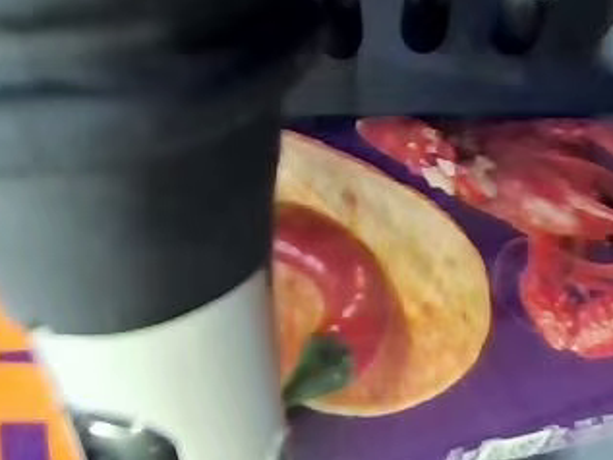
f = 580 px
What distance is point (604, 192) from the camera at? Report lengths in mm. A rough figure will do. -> 124 mm
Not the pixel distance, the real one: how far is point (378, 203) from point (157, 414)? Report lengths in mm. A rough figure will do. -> 56 mm
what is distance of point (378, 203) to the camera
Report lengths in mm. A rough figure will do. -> 112 mm
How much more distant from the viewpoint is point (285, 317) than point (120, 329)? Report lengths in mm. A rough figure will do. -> 34 mm
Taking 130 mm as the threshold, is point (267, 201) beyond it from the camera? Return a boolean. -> false
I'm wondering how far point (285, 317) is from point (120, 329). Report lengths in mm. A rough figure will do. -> 38 mm
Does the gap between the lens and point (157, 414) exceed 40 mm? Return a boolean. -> true
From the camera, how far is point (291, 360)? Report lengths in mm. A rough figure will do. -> 102 mm
